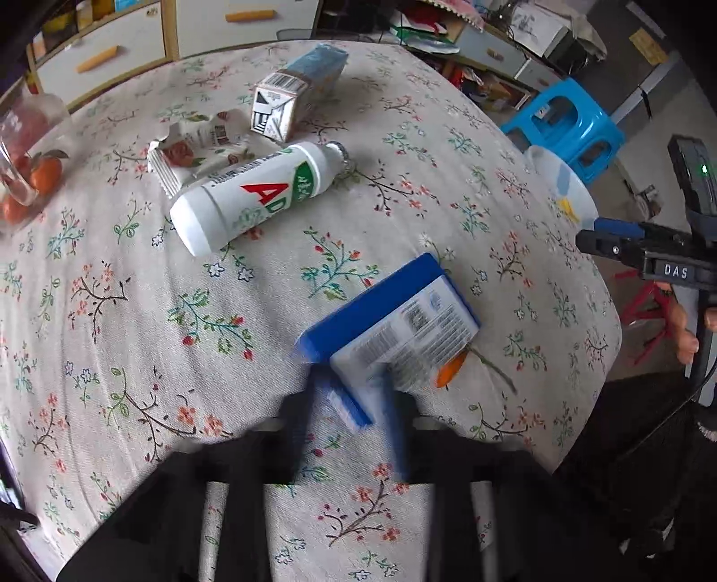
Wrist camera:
From the viewpoint of this photo, the spot at column 452, row 408 is 15.2cm away.
The scene depth at the spot at column 213, row 431 is 11.9cm.
In this photo, of the spot at column 386, row 297 and the spot at column 564, row 290, the one closer to the camera is the spot at column 386, row 297.
The segment joining the spot at column 213, row 431 and the spot at column 516, row 280 has a length of 24.1cm.
Depth-wise, of the spot at column 516, row 280 and the spot at column 308, row 529, the nearer is the spot at column 308, row 529.
The spot at column 281, row 191 appears at a camera distance of 14.2cm.
